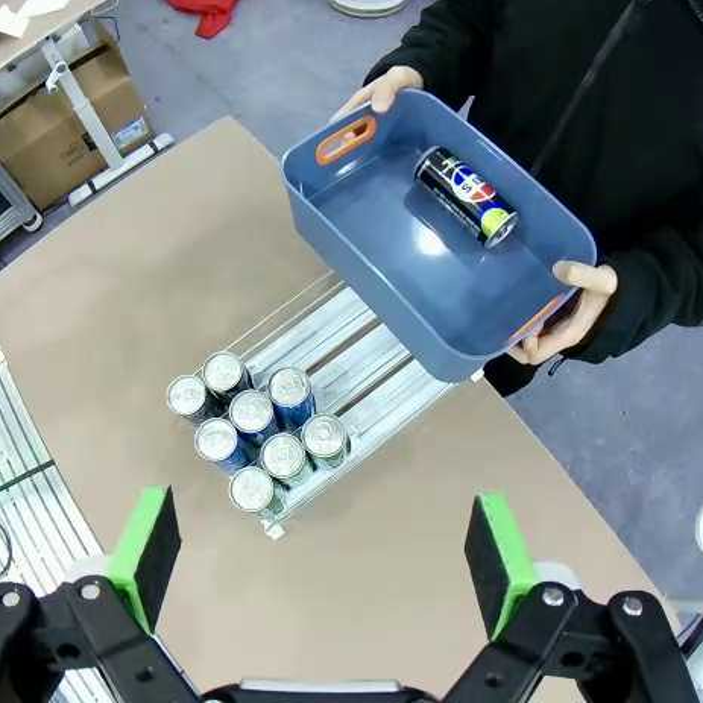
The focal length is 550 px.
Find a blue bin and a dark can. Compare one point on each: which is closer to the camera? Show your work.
Blue bin: pixel (457, 301), depth ≈ 54.8 cm
Dark can: pixel (251, 407), depth ≈ 63.8 cm
Depths: 54.8 < 63.8
Closer: blue bin
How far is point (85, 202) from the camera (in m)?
2.035
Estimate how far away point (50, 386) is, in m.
0.827
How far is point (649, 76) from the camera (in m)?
0.416
